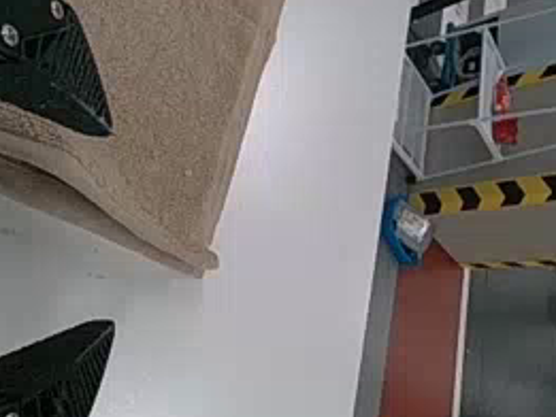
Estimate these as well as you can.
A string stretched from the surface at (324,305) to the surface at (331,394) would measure 8 cm.
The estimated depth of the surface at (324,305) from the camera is 40 cm.
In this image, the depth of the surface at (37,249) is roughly 22 cm.
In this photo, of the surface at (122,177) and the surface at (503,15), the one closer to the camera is the surface at (122,177).
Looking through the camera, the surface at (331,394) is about 39 cm away.
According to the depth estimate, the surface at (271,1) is 39 cm from the camera.
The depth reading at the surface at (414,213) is 218 cm.
